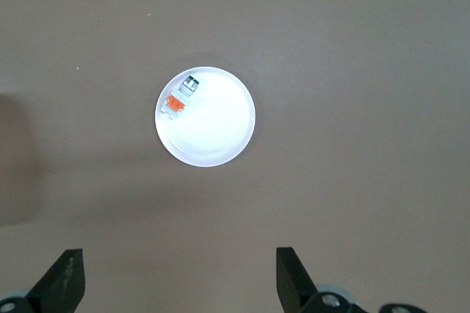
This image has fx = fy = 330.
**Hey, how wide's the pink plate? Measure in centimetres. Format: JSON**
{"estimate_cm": 18.5}

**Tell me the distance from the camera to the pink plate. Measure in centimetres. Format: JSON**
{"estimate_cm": 61.7}

